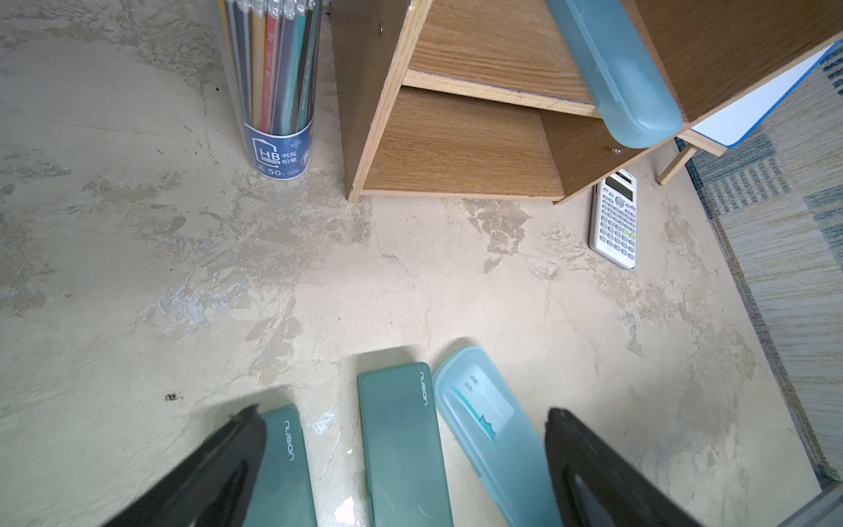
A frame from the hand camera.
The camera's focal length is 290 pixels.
Could you tell me the side and height adjustment to line the gripper up with the pencil tube at x=259, y=39? In centimetres, please. Digits only. Count right and up as positive.
Answer: [-9.0, 11.7]
Measured only along the gripper's pointing direction, how far away from the fingertips is the blue lid at x=496, y=434? In centimetres, please. Digits only.
Answer: 12.4
Would the hand remain short of the pencil tube at x=259, y=39 following a 11 centimeters forward move along its axis?
Answer: Yep
